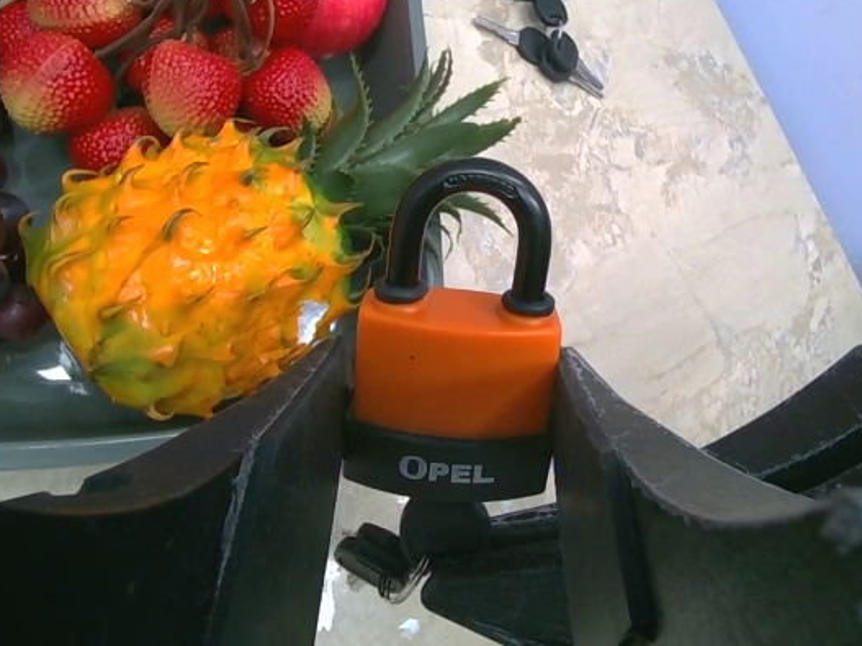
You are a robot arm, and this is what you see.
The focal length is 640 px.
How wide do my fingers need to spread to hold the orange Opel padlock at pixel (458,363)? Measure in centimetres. About 4.0 centimetres
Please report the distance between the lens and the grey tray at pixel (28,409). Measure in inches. About 9.6 inches
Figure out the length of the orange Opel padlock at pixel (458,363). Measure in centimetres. About 7.1 centimetres
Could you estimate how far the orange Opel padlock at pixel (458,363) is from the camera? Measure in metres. About 0.127 metres
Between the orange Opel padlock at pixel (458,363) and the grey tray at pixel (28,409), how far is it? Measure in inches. About 8.3 inches
